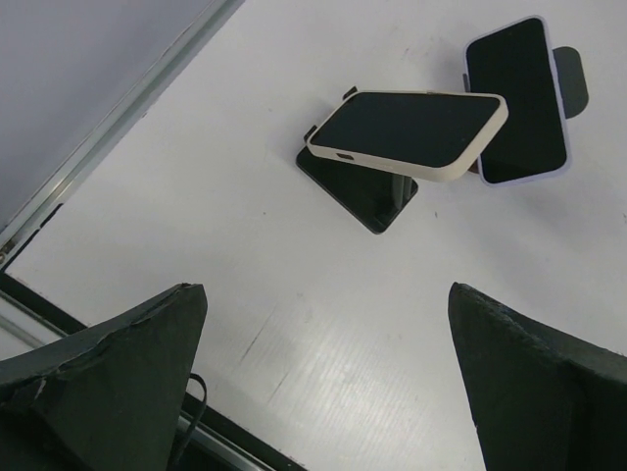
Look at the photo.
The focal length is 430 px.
[request] In the actual world, pixel column 61, row 156 is how far from pixel column 97, row 260 in metres? Digits only.
[reply] 0.113
[request] Give me the depth of pixel column 112, row 235. In metres, please. Digits only.
[reply] 0.385
[request] Camera distance of pixel column 525, row 393 in metres? Digits only.
[reply] 0.088
[request] Estimate, in the real 3D scene, the distance from pixel column 101, row 87 to pixel column 525, row 393. In metres, please. Digits only.
[reply] 0.436
[request] For this image, is pixel column 314, row 381 less than 0.31 m away from the camera? True or false?
[reply] false
[request] Which one is deeper in the image, pixel column 572, row 444 or pixel column 61, row 156?
[reply] pixel column 61, row 156
[request] I'd like the distance from the camera to pixel column 97, row 260. In metres, please. Digits only.
[reply] 0.379
[request] What's the depth to pixel column 101, row 87 in metres? Digits only.
[reply] 0.405
